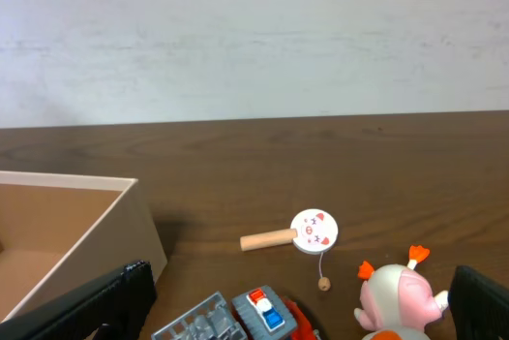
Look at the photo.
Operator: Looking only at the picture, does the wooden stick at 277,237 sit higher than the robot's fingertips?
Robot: yes
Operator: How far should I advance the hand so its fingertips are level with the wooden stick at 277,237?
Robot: 0.196 m
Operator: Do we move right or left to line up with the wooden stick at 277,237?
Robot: left
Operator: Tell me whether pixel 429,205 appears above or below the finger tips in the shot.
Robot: above
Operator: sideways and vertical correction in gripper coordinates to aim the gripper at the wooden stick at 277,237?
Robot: 0.022 m to the left, 0.125 m down
